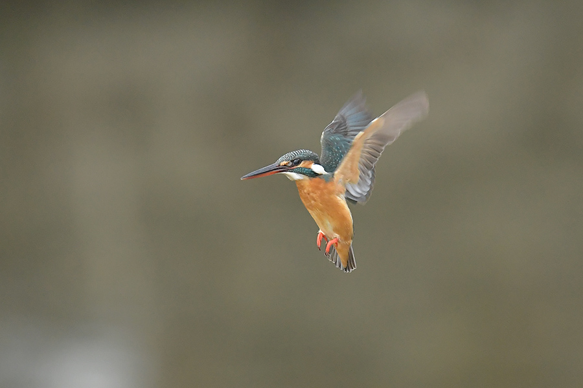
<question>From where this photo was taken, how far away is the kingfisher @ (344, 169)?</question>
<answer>44.2 centimetres.</answer>
